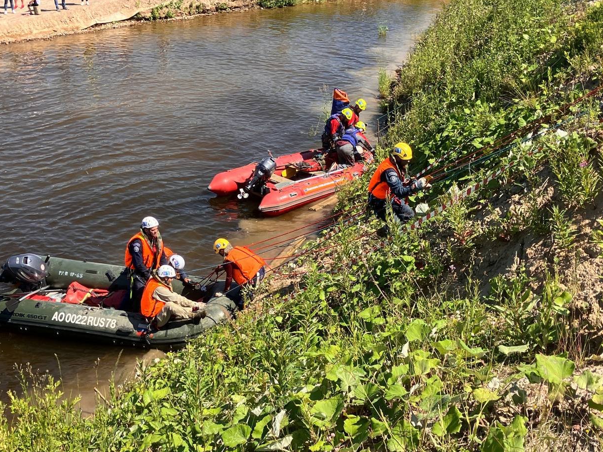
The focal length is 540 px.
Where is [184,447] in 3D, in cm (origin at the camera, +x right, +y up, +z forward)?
(-86, -163, 401)

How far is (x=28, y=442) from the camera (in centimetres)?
477

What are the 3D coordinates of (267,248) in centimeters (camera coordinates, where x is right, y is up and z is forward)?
(-69, -46, 1095)

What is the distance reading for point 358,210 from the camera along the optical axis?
10.2 metres

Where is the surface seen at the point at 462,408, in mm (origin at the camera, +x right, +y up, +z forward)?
(1058, -1195, 3577)

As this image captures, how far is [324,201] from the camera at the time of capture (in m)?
12.6

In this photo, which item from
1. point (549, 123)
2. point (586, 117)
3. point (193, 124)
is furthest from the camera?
point (193, 124)

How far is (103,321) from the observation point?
26.9 feet

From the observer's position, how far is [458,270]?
19.9 feet

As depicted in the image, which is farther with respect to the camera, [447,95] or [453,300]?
[447,95]

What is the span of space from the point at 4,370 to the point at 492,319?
276 inches

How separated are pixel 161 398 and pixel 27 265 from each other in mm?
4593

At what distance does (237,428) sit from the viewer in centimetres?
361

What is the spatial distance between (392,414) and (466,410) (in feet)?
1.68

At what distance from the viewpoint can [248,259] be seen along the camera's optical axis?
28.0 feet

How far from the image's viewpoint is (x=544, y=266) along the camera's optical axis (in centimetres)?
508

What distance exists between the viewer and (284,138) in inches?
628

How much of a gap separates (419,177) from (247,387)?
5669 millimetres

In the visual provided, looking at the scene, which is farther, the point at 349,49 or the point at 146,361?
the point at 349,49

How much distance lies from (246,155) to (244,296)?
8.68 m

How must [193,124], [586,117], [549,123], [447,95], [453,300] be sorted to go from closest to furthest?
[453,300], [586,117], [549,123], [447,95], [193,124]

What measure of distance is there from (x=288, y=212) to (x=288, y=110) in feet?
21.9

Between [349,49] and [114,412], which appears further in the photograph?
[349,49]
